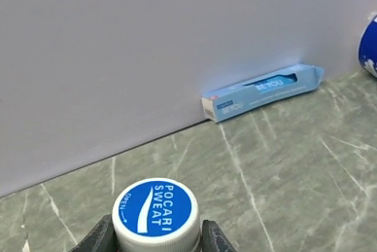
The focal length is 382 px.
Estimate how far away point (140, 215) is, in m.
0.127
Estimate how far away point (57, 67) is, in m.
0.395
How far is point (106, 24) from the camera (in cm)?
38.6
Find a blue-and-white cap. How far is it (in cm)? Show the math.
Location: (153, 213)
Endpoints: (118, 236), (199, 224)
Size in the image = sqrt((199 - 118)^2 + (236 - 224)^2) = 82 px
Real size ≈ 2.7 cm
Depth = focal length * real size / size in the image = 382 * 2.7 / 82 = 12.6 cm
